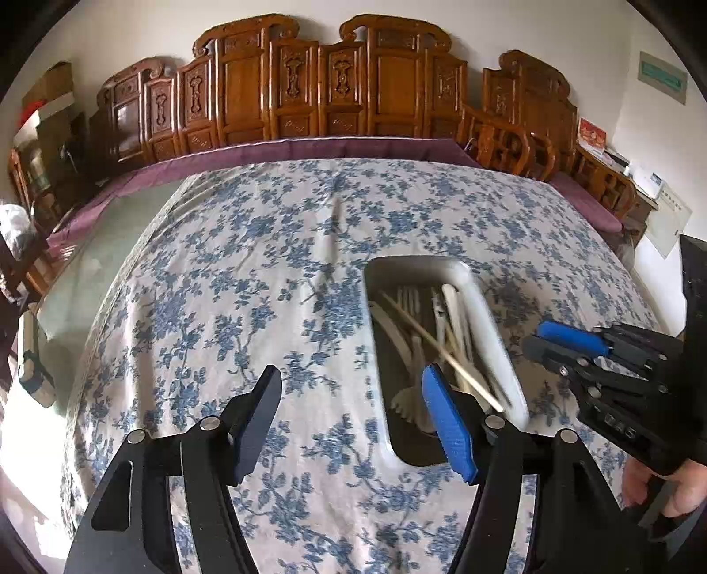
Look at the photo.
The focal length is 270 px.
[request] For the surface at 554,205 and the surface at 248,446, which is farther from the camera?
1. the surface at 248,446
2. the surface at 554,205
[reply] 2. the surface at 554,205
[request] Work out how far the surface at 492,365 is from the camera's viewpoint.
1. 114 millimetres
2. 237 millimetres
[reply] 2. 237 millimetres
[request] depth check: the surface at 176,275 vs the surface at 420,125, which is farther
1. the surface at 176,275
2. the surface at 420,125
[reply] 2. the surface at 420,125
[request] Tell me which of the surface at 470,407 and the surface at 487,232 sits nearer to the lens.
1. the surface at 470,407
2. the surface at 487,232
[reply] 1. the surface at 470,407
